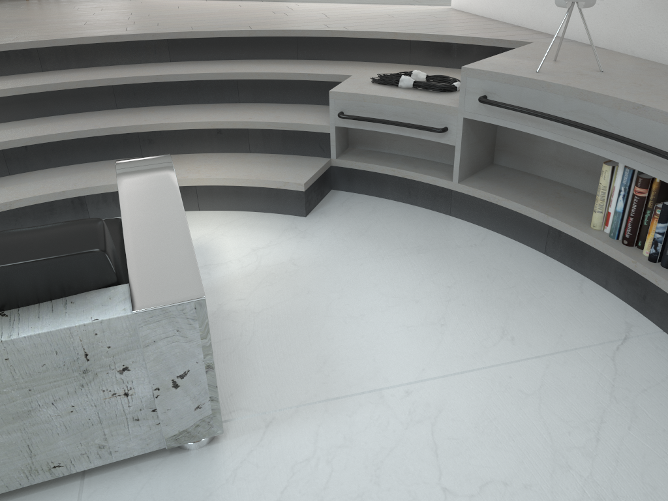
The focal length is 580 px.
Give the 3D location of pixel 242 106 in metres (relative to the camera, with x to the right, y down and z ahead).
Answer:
(-0.51, -0.71, 3.24)

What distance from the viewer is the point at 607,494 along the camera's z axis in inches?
54.7

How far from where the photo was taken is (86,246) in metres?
1.12

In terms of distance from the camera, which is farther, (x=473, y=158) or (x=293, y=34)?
(x=293, y=34)

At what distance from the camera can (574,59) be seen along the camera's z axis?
8.18 ft

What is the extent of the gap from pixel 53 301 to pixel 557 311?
162 cm

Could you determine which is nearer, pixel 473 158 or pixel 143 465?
pixel 143 465

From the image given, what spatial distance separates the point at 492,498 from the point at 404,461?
226mm

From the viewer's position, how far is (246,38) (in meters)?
3.46

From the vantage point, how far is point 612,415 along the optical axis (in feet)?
5.28

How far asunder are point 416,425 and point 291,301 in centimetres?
72

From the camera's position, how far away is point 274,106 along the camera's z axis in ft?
10.5

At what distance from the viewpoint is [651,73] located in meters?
2.23

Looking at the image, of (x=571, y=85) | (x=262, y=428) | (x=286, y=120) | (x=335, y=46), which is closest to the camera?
(x=262, y=428)

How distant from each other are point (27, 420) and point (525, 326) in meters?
1.50

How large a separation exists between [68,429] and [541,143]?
2.20 m

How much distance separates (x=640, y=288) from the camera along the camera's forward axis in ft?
6.57

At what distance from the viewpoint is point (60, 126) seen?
2981mm

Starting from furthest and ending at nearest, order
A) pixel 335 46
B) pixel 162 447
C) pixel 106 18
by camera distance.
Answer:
pixel 106 18 → pixel 335 46 → pixel 162 447

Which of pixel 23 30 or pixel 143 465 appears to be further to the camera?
pixel 23 30

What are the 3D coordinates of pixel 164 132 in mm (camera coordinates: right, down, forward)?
(-884, -522, 3008)

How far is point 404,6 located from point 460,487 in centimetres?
368

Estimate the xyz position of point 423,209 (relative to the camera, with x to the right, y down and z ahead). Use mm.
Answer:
(432, -114, 2803)
